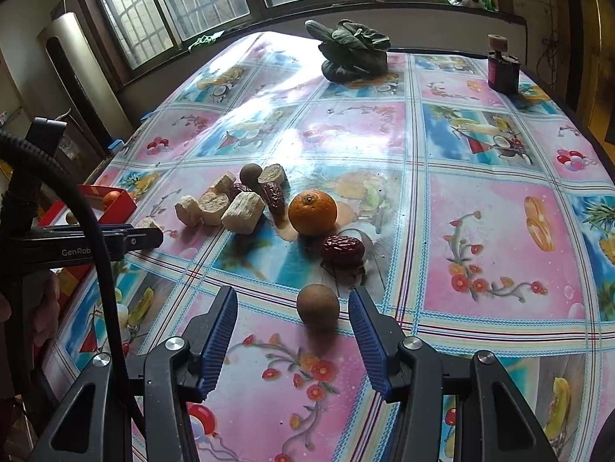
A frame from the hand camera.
> Going from the pale chunk near <240, 217> to the orange near <311, 214>, what are the camera-frame left/right, up/down and forward/back distances?
[A] right: 50 mm / up: 2 mm / back: 19 mm
[B] left: 50 mm / up: 2 mm / back: 19 mm
[A] right: 50 mm / up: 2 mm / back: 19 mm
> Compared to the pale chunk, which way vertically is the small brown round fruit near <318, 307> in the image, down or up?
[A] down
[B] up
[A] down
> Is the orange near <311, 214> too wide to fit in a gripper that opens to 10 mm?
[A] No
[B] Yes
[B] Yes
> is the small brown round fruit near <318, 307> less than 10 mm across
[A] No
[B] Yes
[A] No
> At a 61 mm opening, is the pale chunk narrow enough for the gripper fingers?
[A] No
[B] Yes
[B] Yes
